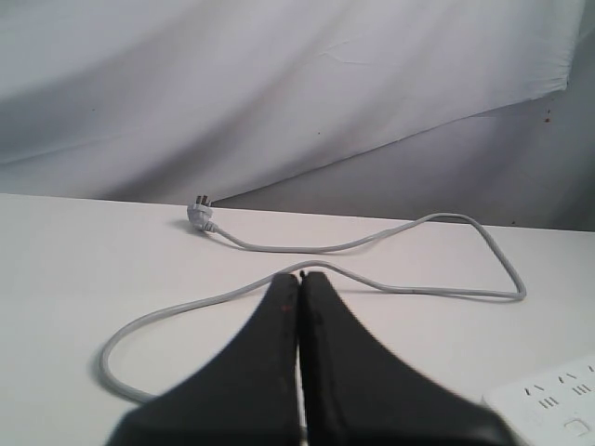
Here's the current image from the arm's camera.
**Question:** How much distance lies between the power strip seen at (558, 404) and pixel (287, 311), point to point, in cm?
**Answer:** 37.7 cm

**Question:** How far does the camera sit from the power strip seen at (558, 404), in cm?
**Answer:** 37.1 cm

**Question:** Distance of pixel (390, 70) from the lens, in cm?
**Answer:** 96.1 cm

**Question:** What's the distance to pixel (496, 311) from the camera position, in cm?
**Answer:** 53.5 cm

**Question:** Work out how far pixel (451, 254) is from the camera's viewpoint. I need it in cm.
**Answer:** 66.9 cm

